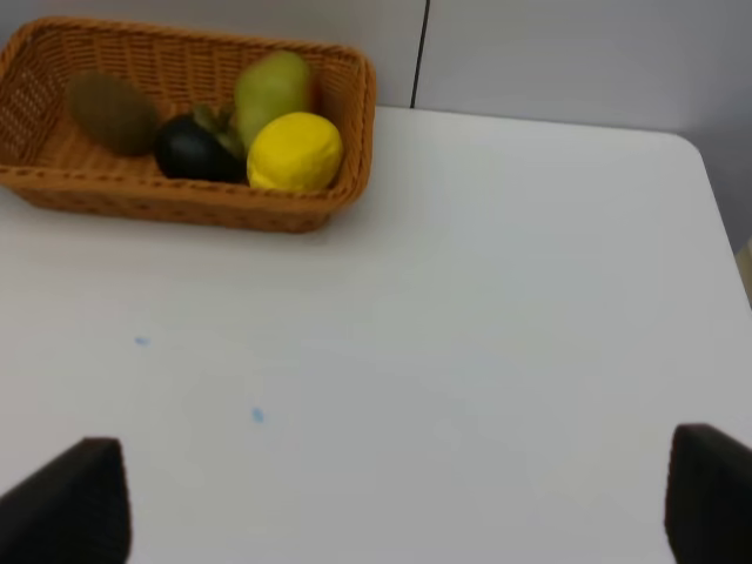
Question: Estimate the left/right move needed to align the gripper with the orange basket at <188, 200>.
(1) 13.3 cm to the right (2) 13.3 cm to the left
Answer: 2

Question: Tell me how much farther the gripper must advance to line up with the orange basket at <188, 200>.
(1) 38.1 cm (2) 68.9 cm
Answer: 1

